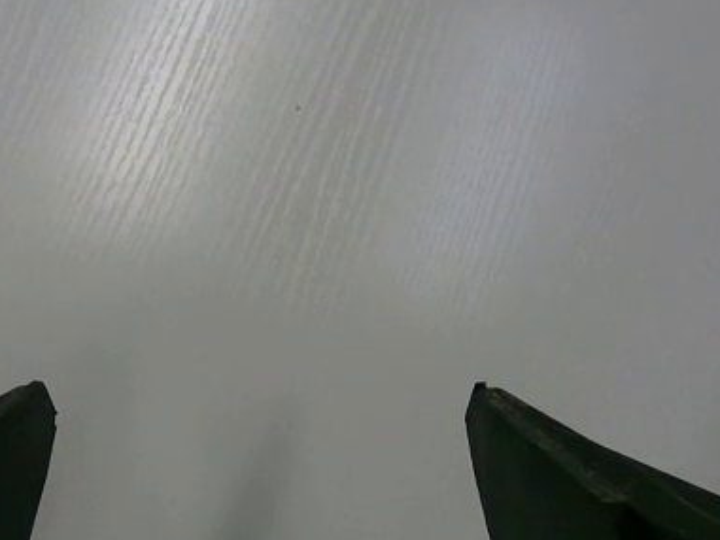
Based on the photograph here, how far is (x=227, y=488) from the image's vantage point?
0.26 meters

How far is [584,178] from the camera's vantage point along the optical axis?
315mm

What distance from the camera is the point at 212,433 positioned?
259 mm

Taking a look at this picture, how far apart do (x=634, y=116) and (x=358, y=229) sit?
13.2 centimetres

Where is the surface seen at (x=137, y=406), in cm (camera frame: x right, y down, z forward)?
(-7.8, 4.8, 25.0)

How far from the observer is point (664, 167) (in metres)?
0.33

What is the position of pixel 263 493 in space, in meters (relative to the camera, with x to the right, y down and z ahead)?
(-0.036, 0.082, 0.265)

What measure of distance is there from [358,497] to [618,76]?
202 mm

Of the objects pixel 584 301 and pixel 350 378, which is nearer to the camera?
pixel 350 378

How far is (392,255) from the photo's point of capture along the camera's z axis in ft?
0.93

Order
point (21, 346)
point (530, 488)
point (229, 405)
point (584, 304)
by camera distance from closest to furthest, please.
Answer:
point (530, 488)
point (21, 346)
point (229, 405)
point (584, 304)

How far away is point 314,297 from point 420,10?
4.59 inches

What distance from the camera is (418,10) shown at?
289mm

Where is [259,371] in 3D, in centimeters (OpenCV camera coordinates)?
(-3.7, 3.7, 26.6)

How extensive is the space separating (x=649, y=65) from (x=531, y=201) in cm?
8.0

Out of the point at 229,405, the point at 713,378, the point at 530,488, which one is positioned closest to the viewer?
the point at 530,488

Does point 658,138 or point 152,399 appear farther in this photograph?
point 658,138

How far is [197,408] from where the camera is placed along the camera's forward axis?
0.26 metres

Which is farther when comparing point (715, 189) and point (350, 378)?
point (715, 189)

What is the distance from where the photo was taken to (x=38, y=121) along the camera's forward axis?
0.24 metres

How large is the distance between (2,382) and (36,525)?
50 millimetres

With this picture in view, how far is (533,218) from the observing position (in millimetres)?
306

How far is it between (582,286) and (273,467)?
0.483 feet
